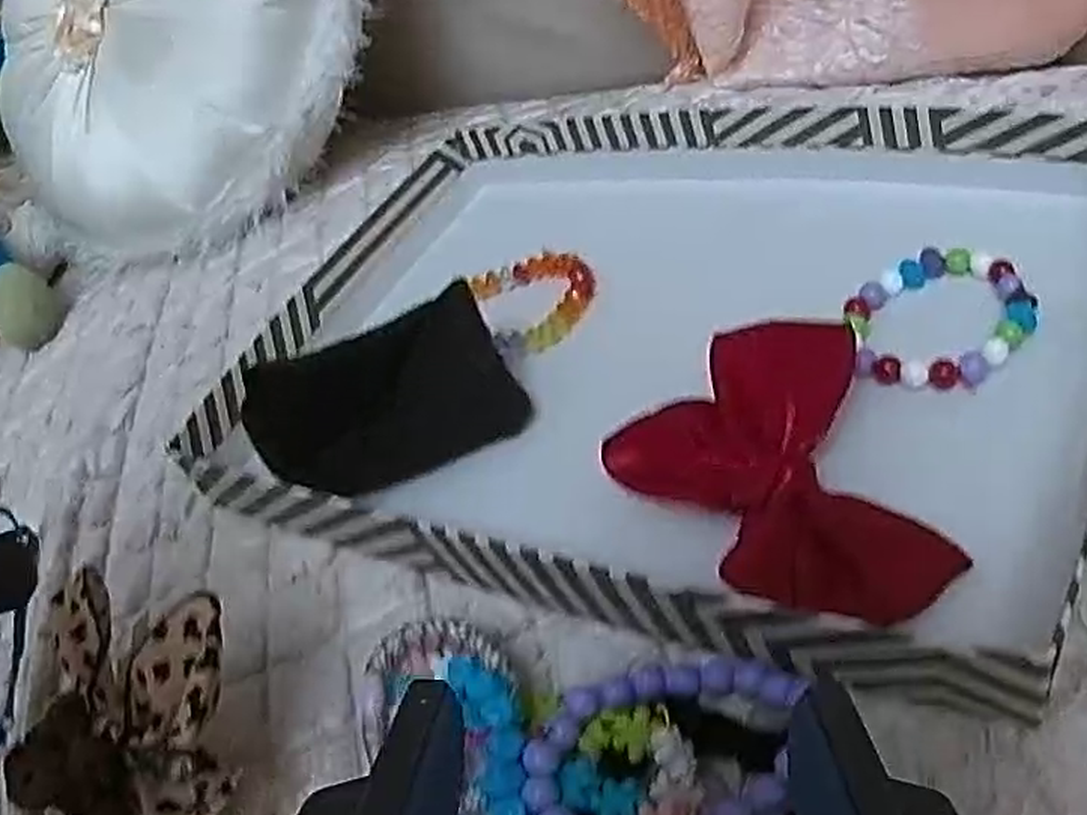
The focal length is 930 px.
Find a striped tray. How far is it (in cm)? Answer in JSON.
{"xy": [1030, 522], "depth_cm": 23.5}
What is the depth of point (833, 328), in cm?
27.2
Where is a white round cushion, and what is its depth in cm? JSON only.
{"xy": [169, 9], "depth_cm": 48.4}
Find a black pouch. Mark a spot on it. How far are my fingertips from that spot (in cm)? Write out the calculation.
Where the fingertips would meet: pixel (618, 730), depth ≈ 12.9 cm
Black pouch: pixel (387, 393), depth ≈ 32.2 cm
Forward = object depth - fingertip depth = 32.2 - 12.9 = 19.3 cm
Right of the fingertips ≈ -8.0 cm
Down from the fingertips ≈ -6.5 cm
Straight-line distance = √(forward² + right² + down²) = √(19.3² + (-8.0)² + (-6.5)²) = 21.9 cm
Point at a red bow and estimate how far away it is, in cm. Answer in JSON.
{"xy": [778, 475], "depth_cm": 25.2}
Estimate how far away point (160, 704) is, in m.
0.235
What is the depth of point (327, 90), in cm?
50.8
